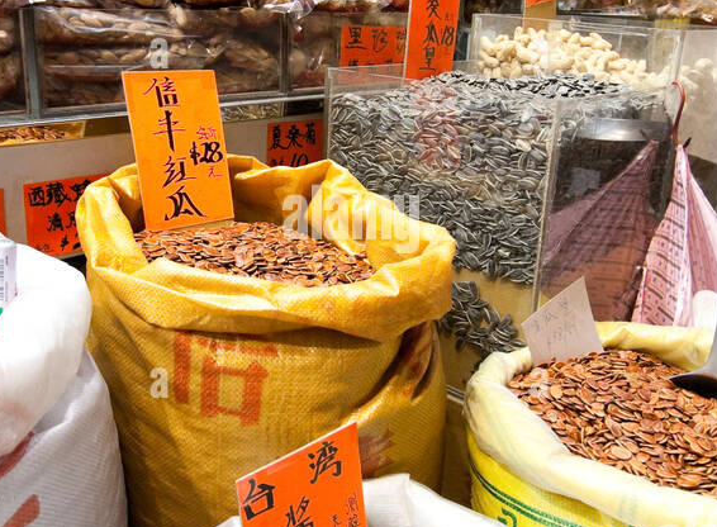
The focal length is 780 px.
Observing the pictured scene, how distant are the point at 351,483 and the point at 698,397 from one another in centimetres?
60

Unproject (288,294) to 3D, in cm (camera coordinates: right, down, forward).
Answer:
(-8, 4, 90)

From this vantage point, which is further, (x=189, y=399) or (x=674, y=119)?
(x=674, y=119)

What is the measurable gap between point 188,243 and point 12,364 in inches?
18.6

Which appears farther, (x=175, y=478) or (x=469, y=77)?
(x=469, y=77)

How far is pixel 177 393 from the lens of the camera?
0.96m

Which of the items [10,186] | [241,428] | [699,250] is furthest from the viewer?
[699,250]

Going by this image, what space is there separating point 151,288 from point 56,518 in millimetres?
274

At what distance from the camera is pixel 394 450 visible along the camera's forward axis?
3.43ft

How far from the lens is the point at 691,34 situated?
2.00 metres

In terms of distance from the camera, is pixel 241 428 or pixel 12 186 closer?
pixel 241 428

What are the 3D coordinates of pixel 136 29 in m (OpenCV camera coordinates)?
(-0.35, -0.36, 1.22)

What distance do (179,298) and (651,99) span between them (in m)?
1.12

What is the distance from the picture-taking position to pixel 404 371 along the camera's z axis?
1.05 metres

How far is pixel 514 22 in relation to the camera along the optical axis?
1.93m

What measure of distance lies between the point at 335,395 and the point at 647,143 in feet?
2.95

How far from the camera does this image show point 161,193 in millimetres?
1184

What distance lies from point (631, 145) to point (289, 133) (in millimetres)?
665

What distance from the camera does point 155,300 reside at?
0.91m

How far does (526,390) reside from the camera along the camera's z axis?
111cm

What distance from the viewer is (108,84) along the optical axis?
1.25 m

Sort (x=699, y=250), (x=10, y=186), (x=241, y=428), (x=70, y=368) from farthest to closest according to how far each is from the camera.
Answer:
(x=699, y=250) > (x=10, y=186) > (x=241, y=428) > (x=70, y=368)

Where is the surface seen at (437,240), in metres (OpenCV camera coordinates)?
(0.11, -0.03, 1.09)
